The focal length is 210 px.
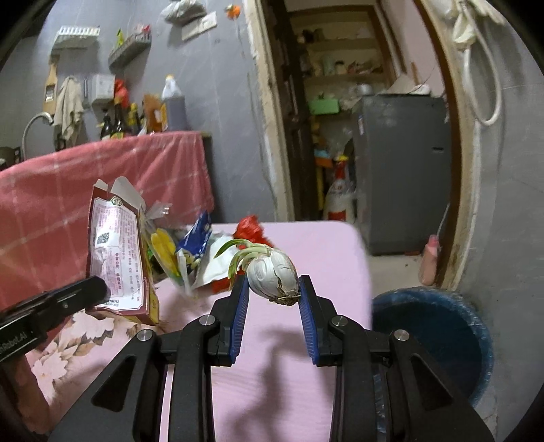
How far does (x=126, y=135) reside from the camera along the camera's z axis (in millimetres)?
599

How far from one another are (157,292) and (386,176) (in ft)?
3.268

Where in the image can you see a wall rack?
(129, 47)

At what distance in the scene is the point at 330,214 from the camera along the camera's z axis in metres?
1.544

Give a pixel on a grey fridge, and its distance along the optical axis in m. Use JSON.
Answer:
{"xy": [401, 169], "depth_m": 0.826}

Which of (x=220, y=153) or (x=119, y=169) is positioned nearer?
(x=119, y=169)

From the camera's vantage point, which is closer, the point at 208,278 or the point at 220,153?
the point at 208,278

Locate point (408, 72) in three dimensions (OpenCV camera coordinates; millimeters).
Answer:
(1029, -1138, 965)

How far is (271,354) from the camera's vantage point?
0.485ft

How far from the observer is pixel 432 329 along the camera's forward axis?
27.2 cm

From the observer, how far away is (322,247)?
304 millimetres

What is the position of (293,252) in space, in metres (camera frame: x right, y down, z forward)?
(0.035, 0.039, 0.305)

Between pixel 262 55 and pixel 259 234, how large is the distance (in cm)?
64.5

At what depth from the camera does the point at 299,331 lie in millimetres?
166

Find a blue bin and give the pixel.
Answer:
(438, 336)

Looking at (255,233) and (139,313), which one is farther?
(255,233)

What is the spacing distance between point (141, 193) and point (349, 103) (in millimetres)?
1662

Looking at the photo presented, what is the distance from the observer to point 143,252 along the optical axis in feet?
0.461

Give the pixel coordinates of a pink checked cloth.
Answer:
(101,177)

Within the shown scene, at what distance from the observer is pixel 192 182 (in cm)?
60.3

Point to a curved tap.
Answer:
(42, 114)

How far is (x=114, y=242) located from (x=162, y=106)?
63.3 cm
